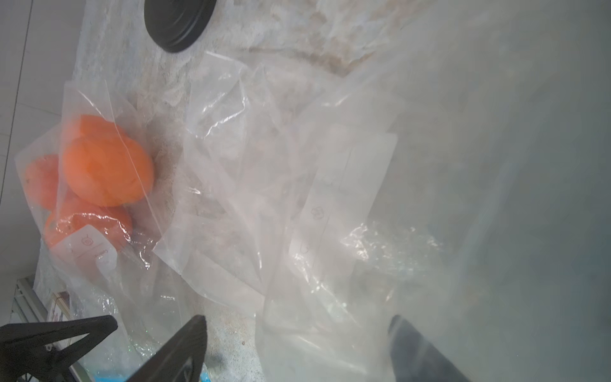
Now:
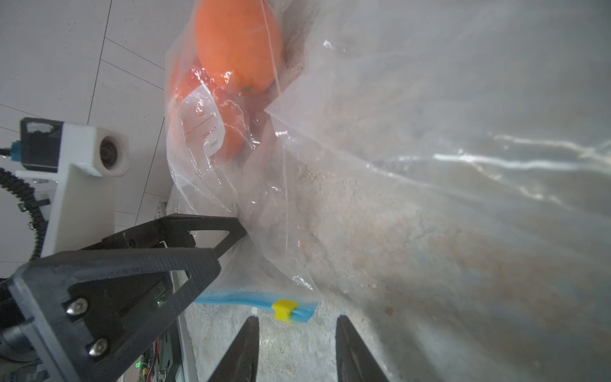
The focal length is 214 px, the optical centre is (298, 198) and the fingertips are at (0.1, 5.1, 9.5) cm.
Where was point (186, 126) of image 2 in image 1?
[74, 253]
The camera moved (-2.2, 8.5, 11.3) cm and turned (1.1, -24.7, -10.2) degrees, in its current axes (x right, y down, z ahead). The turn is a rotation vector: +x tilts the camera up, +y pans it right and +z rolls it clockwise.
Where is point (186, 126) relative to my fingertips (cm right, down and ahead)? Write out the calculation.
Same point in image 1: (74, 253)
Lens distortion: small, but non-square pixels can throw off triangulation
Depth by eye ≈ 19.7 cm
Right of the camera ≈ -10.4 cm
Down from the camera ≈ -6.2 cm
From the fingertips = (right, down, depth) - fingertips = (-10.4, -6.2, 19.7) - (0.1, 5.1, 9.5) = (-10.5, -11.3, 10.2) cm
Between the fingers? no
